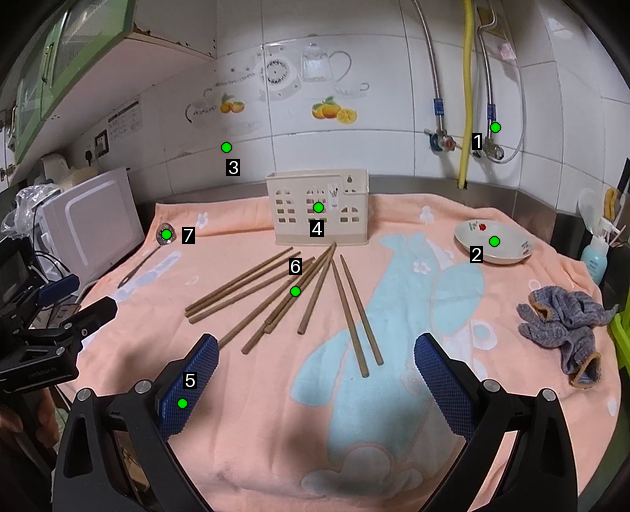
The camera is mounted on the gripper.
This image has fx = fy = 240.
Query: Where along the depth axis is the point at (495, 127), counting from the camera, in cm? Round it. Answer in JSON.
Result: {"answer_cm": 39}
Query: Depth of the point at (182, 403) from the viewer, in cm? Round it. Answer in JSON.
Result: {"answer_cm": 7}
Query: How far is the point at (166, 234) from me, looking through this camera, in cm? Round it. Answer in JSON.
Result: {"answer_cm": 58}
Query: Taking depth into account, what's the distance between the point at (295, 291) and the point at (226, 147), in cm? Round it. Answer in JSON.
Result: {"answer_cm": 42}
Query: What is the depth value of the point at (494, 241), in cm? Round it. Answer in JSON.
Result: {"answer_cm": 42}
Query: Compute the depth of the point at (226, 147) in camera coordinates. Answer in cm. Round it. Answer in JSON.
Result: {"answer_cm": 53}
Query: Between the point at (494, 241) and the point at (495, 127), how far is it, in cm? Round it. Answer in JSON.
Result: {"answer_cm": 29}
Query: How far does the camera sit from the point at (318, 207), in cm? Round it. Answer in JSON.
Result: {"answer_cm": 44}
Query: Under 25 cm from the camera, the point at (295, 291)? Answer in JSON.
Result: {"answer": false}
